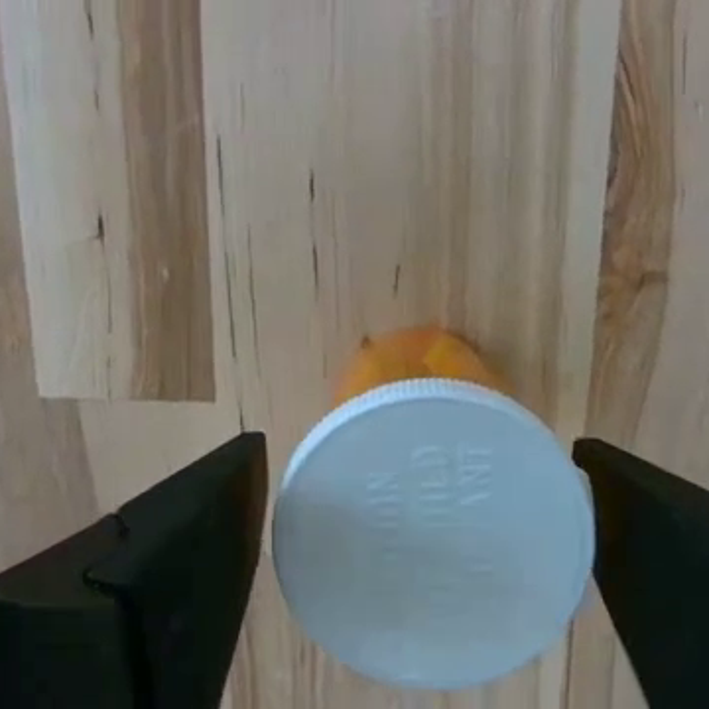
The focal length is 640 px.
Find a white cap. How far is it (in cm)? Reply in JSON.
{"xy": [434, 511], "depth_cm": 8.8}
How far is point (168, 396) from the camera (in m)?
0.154
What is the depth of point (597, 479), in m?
0.096
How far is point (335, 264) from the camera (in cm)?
14.5
